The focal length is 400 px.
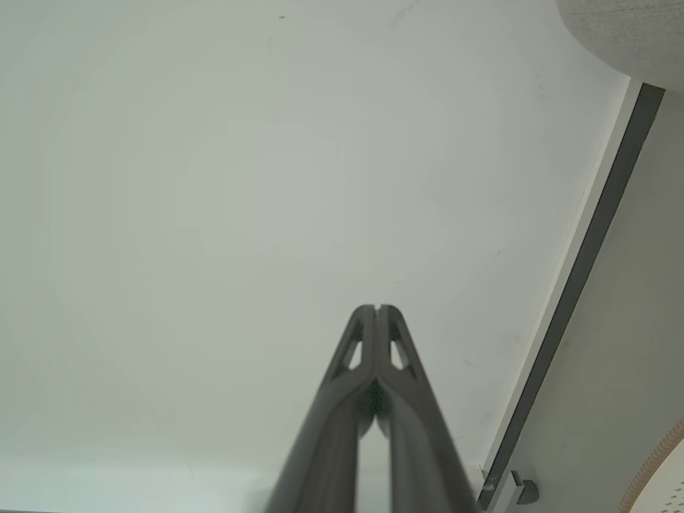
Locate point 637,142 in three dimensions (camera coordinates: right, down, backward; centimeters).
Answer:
(49.2, -19.4, -62.9)

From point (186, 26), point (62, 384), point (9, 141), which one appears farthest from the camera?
point (62, 384)

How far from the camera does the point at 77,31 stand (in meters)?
0.587

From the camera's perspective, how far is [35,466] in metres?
1.034

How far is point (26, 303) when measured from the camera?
31.39 inches

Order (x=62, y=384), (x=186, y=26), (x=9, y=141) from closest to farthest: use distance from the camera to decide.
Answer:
1. (x=186, y=26)
2. (x=9, y=141)
3. (x=62, y=384)

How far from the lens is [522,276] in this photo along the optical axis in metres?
0.760

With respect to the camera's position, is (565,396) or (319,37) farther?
(565,396)

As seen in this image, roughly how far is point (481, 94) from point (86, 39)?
56.7cm

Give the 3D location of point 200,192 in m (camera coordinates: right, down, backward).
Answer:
(-0.233, -0.105, -0.695)

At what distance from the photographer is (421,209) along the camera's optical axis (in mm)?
700

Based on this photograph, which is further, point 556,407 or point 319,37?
point 556,407

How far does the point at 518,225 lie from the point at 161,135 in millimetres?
615

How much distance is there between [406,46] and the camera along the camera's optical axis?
58.7 cm

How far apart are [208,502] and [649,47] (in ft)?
4.394

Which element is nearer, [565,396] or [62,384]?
[565,396]

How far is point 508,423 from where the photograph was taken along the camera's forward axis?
0.937 metres

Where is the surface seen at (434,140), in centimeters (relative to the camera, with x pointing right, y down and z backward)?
(14.9, -18.6, -64.5)

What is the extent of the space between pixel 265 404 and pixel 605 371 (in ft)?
2.378

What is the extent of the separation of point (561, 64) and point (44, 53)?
29.31 inches

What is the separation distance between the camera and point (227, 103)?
63.0 centimetres

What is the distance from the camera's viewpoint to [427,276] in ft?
2.495

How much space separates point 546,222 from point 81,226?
0.820m
